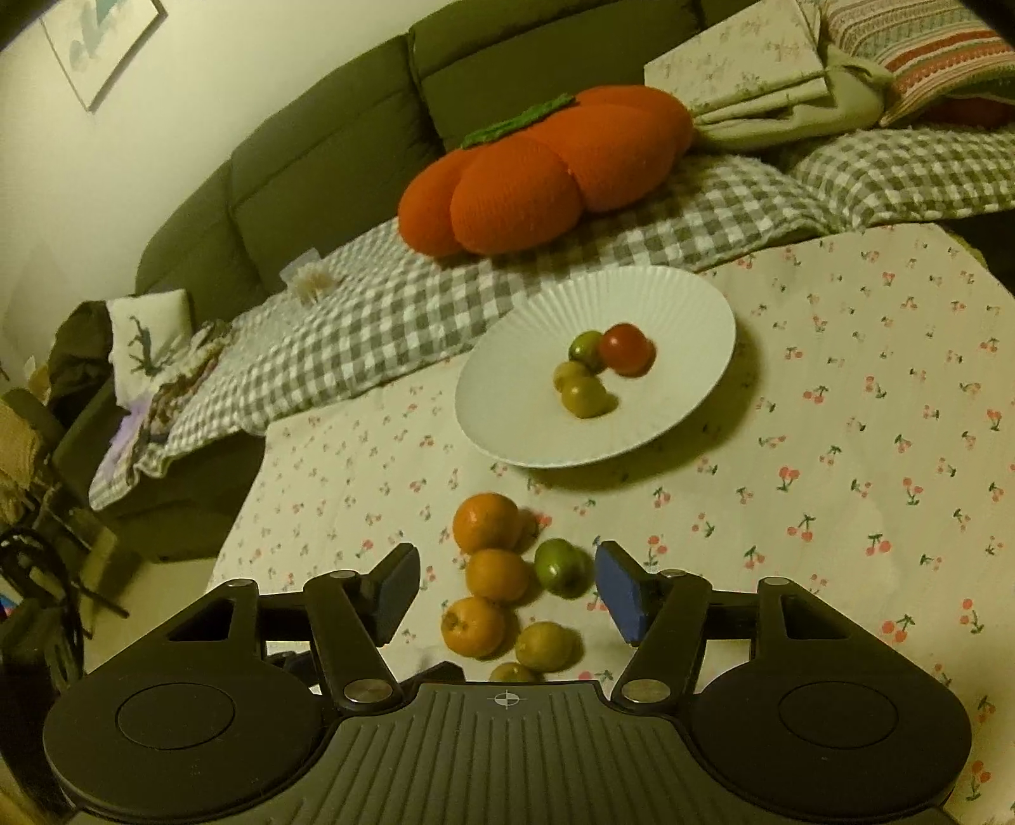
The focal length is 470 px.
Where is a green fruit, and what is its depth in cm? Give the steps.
Position in the image: (562, 565)
Edge pixels: (561, 539), (561, 596)
Span in pixels = 596 − 539 = 57 px
True span ≈ 3.1 cm
Depth = focal length × true span ÷ span in pixels = 470 × 3.1 ÷ 57 = 25.6 cm
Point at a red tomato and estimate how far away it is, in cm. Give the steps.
Position in the image: (625, 350)
Edge pixels: (603, 334), (650, 365)
Span in pixels = √((650 − 603)² + (365 − 334)²) = 56 px
True span ≈ 4.0 cm
Depth = focal length × true span ÷ span in pixels = 470 × 4.0 ÷ 56 = 33.6 cm
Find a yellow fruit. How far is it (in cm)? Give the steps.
Position in the image: (498, 577)
Edge pixels: (467, 564), (529, 585)
Span in pixels = √((529 − 467)² + (585 − 564)²) = 65 px
True span ≈ 3.5 cm
Depth = focal length × true span ÷ span in pixels = 470 × 3.5 ÷ 65 = 25.3 cm
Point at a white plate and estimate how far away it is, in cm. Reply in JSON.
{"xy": [509, 408], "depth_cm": 34.7}
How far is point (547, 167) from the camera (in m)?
0.373
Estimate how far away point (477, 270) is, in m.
0.466
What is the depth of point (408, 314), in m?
0.485
